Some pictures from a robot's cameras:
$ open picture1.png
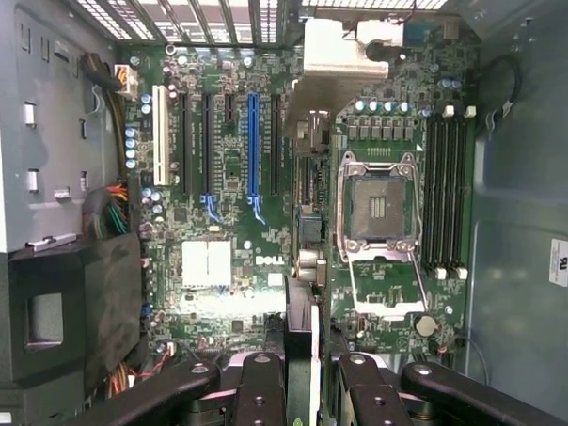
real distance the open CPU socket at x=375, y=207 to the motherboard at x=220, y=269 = 0.155 meters
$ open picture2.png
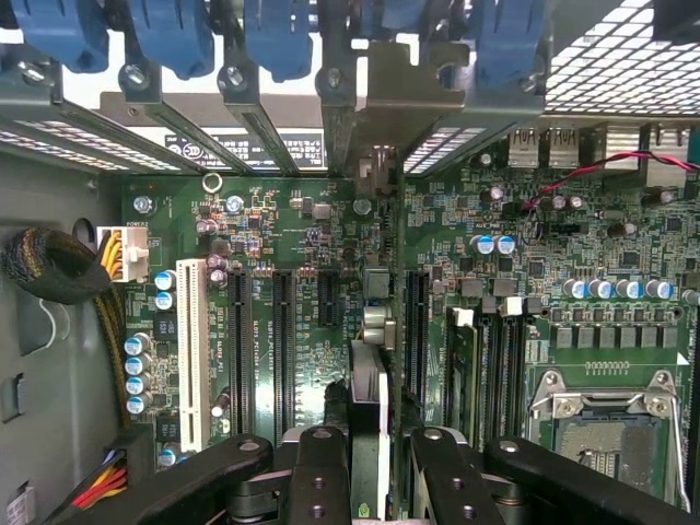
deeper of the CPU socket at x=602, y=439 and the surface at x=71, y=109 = the CPU socket at x=602, y=439
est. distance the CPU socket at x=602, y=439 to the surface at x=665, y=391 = 0.039 meters
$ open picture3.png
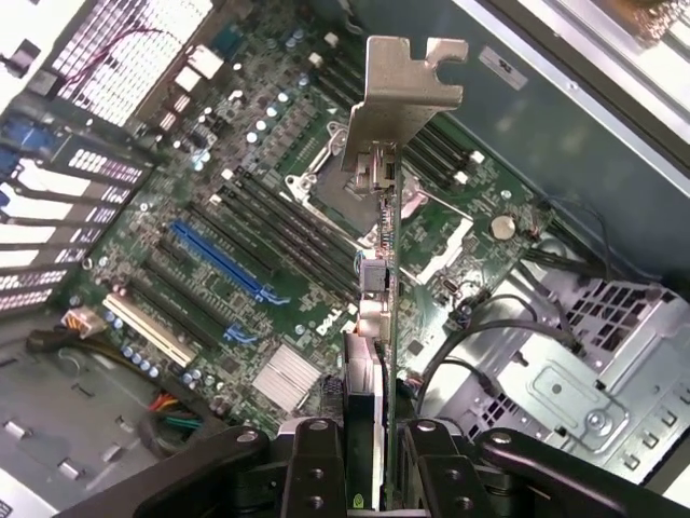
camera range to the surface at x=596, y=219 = 0.319 meters
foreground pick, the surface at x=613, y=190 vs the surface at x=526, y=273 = the surface at x=613, y=190
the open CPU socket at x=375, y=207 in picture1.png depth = 0.346 meters
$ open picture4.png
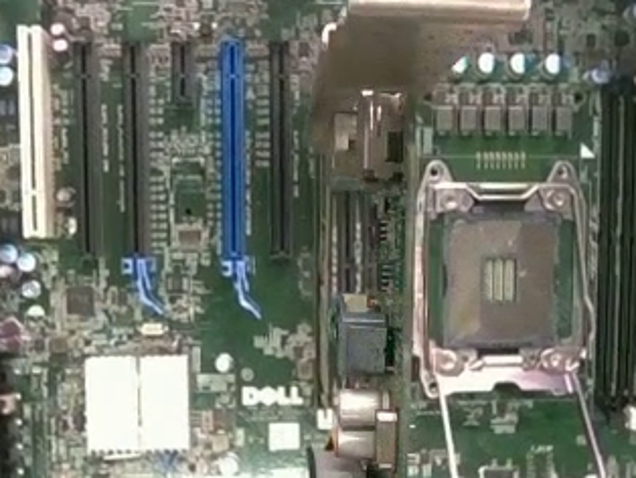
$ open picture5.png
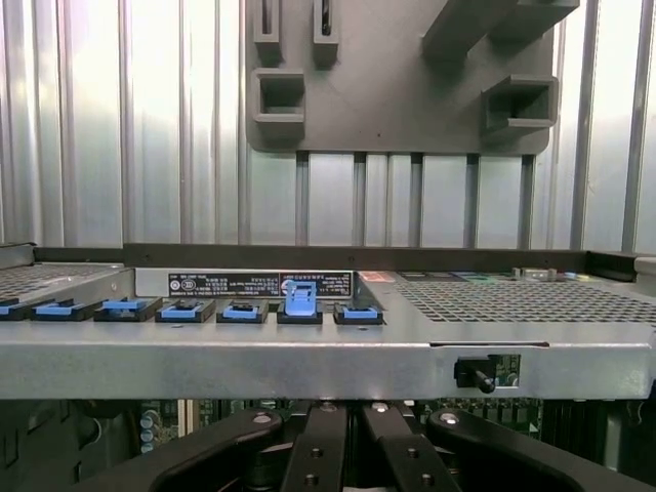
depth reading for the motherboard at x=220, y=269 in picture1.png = 0.341 meters
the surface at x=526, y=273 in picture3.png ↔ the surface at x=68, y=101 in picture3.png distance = 0.360 meters
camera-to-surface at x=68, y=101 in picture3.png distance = 0.253 meters
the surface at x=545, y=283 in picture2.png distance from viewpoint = 0.205 meters
